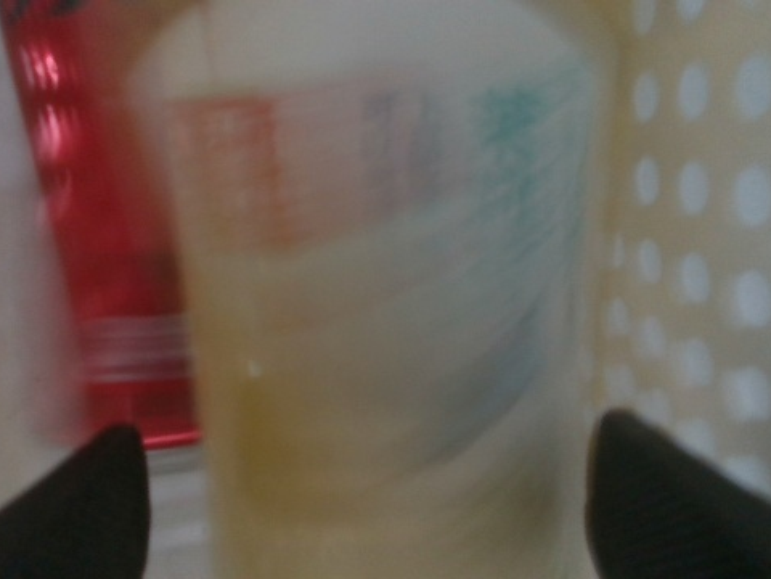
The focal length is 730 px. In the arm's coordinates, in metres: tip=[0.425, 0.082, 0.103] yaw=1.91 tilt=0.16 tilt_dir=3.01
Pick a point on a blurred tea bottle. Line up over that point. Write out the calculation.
Blurred tea bottle: pixel (383, 306)
Where the gripper would land: (335, 339)
Error right in the image ~ 0.014 m
Error up in the image ~ 0.009 m
Image right, in the arm's axes = (cos(yaw), sin(yaw)) = (cos(1.91), sin(1.91)) = (-0.333, 0.943)
Image up, in the arm's axes = (-sin(yaw), cos(yaw)) = (-0.943, -0.333)
Move = error right * image right + error up * image up = 0.014 * (-0.333, 0.943) + 0.009 * (-0.943, -0.333) = (-0.013, 0.010) m
New position = tip + move = (0.425, 0.082) + (-0.013, 0.010) = (0.412, 0.092) m
Length of the move = sqrt((-0.013)**2 + 0.010**2) = 0.016 m
Already lined up (within 0.02 m)? 0.016 < 0.02, so yes
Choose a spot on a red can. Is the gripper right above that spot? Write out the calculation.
Red can: pixel (93, 240)
Where the gripper would land: (335, 339)
Error right in the image ~ -0.063 m
Error up in the image ~ 0.030 m
Image right, in the arm's axes = (cos(yaw), sin(yaw)) = (cos(1.91), sin(1.91)) = (-0.333, 0.943)
Image up, in the arm's axes = (-sin(yaw), cos(yaw)) = (-0.943, -0.333)
Move = error right * image right + error up * image up = -0.063 * (-0.333, 0.943) + 0.030 * (-0.943, -0.333) = (-0.007, -0.069) m
New position = tip + move = (0.425, 0.082) + (-0.007, -0.069) = (0.418, 0.013) m
Length of the move = sqrt((-0.007)**2 + (-0.069)**2) = 0.069 m
Lined up (within 0.02 m)? 0.069 >= 0.02, so no
